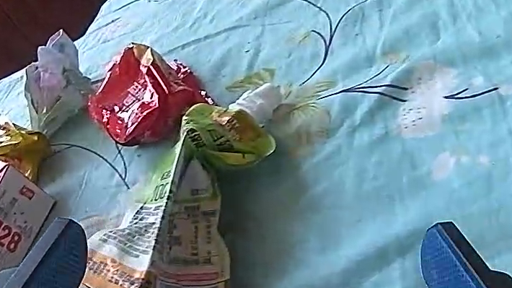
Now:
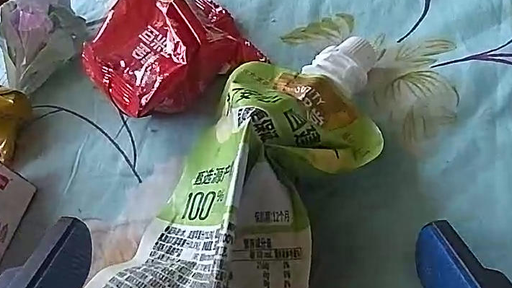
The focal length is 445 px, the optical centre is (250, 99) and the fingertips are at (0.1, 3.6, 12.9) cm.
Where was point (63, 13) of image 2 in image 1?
[73, 73]
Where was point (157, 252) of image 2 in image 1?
[134, 220]
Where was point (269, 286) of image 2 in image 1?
[197, 233]
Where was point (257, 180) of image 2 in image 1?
[191, 171]
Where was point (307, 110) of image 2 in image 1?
[227, 130]
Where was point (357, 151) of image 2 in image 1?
[259, 155]
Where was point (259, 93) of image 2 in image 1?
[196, 120]
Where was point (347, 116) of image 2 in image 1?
[254, 134]
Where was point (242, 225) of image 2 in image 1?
[182, 197]
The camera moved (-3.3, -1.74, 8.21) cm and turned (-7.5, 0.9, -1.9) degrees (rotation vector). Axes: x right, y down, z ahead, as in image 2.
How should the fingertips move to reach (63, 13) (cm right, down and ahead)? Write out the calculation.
Same point in image 1: (73, 73)
Lens distortion: too large to triangulate
Estimated depth ≈ 24.9 cm
Right of the camera ≈ -11.4 cm
Down from the camera ≈ -5.2 cm
From the fingertips = (right, down, depth) - fingertips = (-11.4, -5.2, 24.9) - (0.1, 3.6, 12.9) = (-11.5, -8.8, 12.0) cm
Would closing now pinch that exact spot? no
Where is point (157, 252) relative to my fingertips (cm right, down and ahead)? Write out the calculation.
Same point in image 1: (134, 220)
Lens distortion: large, but it mostly cancels out here
Corrected for the turn = (134, 220) rotated by (7.5, -0.9, 1.9) degrees = (127, 156)
Disparity in y = 156 - 252 = -96 px
Pixels from centre = 156 - 99 = 57 px
Depth = (focal length * move down - pixels from centre * move ahead) / disparity = (445 * (-1.74) - 57 * 8.21) / (-96) = (-774.3 - 467.97) / (-96) = -1242.27 / (-96) = 12.9 cm
Right of the camera ≈ -2.9 cm
Down from the camera ≈ 4.7 cm
From the fingertips = (right, down, depth) - fingertips = (-2.9, 4.7, 12.9) - (0.1, 3.6, 12.9) = (-3.0, 1.1, 0.0) cm
Would closing now pinch that exact spot? maybe
